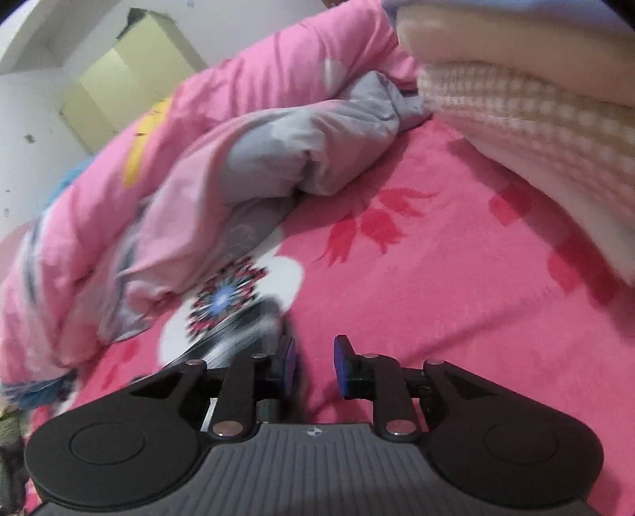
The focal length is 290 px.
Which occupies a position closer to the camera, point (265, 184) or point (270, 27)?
point (265, 184)

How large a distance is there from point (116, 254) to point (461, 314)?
1.588 feet

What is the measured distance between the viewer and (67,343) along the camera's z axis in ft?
1.391

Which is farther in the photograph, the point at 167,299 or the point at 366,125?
the point at 167,299

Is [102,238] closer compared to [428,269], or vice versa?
[428,269]

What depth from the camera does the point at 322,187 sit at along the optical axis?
347 mm

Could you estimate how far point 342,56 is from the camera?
34.9 centimetres

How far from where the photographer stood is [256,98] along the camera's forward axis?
0.362 metres

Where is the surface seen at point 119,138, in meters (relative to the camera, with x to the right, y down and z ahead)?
(-0.319, -0.219, 0.375)

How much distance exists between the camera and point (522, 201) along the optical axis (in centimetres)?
20.6

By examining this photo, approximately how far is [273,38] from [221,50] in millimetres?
2000

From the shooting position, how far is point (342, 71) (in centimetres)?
36.2

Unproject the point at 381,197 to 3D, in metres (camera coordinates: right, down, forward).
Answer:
(0.077, -0.084, 0.322)

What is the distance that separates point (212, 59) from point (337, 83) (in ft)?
6.888

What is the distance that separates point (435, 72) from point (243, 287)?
31.0cm

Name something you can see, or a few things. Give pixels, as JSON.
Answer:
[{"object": "plaid garment", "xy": [234, 337]}]

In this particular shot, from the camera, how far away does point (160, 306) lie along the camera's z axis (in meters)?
0.443

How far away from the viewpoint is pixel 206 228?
0.351 m
